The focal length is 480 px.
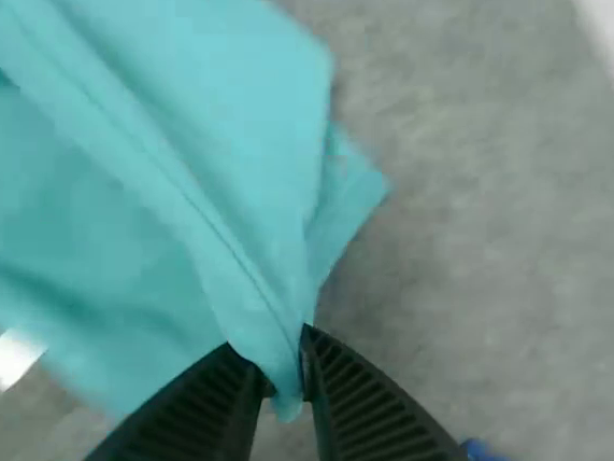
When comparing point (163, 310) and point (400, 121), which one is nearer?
point (163, 310)

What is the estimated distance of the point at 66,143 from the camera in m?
0.17

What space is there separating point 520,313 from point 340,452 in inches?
9.30

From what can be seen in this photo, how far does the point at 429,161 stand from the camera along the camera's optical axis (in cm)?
25.1

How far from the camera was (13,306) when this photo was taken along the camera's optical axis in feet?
0.53

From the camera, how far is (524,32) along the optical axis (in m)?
0.28

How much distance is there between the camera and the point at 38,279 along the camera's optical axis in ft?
0.55

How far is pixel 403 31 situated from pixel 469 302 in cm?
14.7

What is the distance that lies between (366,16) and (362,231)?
0.10m

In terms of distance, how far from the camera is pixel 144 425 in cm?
8.7

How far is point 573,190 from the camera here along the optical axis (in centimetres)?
30.2

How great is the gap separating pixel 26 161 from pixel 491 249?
0.23 meters

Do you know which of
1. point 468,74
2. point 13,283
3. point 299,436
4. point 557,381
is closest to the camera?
point 13,283

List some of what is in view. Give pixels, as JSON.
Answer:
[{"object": "teal shirt", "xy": [129, 176]}]

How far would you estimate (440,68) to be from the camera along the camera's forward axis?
0.25 m

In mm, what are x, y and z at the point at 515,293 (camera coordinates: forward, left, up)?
(283, -124, -37)

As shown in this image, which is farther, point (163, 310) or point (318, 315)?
point (318, 315)

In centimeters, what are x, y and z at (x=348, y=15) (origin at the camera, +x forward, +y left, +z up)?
(22.6, -1.9, 9.9)
